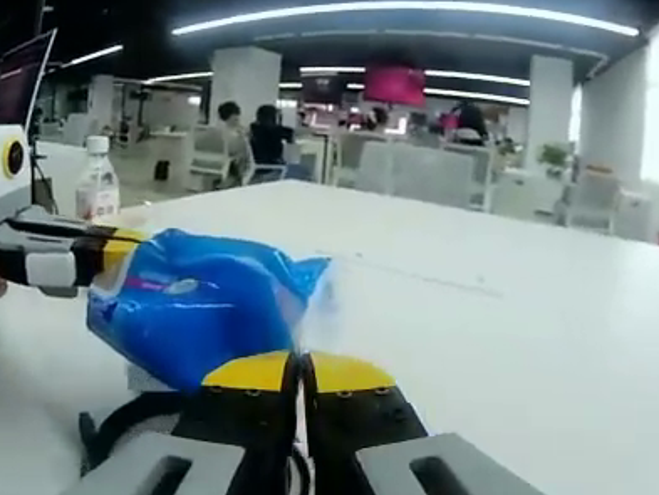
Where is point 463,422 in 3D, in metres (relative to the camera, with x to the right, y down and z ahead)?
(0.109, 0.143, 0.249)

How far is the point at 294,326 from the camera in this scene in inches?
5.25

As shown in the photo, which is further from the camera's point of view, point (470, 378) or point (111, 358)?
point (470, 378)

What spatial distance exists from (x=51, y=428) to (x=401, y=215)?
83.7cm

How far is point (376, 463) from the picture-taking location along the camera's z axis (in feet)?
0.195

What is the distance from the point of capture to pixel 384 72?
320.2 cm

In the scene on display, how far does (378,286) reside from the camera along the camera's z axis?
0.490 m

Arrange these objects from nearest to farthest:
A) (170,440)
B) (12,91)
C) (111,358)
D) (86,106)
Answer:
(170,440) → (111,358) → (12,91) → (86,106)

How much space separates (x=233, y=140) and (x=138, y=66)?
2.412 meters

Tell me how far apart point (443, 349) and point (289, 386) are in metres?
0.295

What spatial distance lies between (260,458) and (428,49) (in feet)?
17.598

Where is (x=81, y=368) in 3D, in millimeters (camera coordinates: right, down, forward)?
(-207, 113, 240)

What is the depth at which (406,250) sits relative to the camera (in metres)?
0.639

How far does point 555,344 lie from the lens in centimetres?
34.9

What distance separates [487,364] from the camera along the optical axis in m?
0.322

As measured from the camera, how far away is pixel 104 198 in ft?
1.223

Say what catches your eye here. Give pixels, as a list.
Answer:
- black cord (119, 430)

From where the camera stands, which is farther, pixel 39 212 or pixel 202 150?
pixel 202 150
